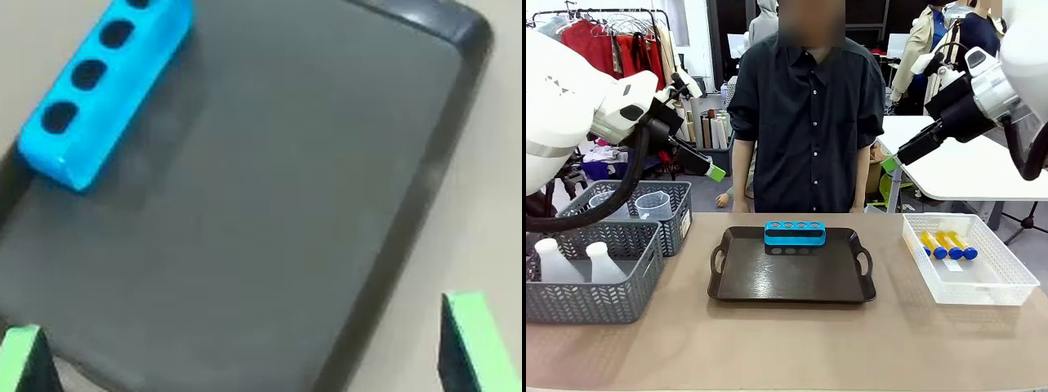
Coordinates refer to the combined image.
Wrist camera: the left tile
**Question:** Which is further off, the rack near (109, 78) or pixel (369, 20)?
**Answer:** Pixel (369, 20).

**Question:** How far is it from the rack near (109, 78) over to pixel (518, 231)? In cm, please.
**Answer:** 31.8 centimetres.

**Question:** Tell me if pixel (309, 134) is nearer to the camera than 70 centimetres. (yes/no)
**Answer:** Yes.

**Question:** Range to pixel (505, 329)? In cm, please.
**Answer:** 47.8 centimetres.

